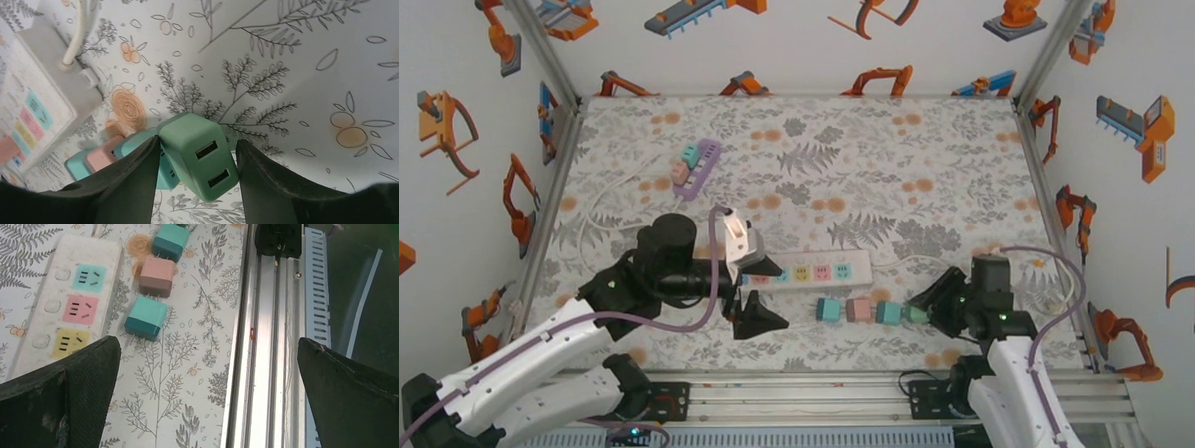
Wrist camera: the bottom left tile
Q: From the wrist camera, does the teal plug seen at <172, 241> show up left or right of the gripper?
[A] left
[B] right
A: A
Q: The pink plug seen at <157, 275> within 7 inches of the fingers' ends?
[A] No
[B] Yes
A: A
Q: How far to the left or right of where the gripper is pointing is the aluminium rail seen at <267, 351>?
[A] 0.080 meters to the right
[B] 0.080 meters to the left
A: A
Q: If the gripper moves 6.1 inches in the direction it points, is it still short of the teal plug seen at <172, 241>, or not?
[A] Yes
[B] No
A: A
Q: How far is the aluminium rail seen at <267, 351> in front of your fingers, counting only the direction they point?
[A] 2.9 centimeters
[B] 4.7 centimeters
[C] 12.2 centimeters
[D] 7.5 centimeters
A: C
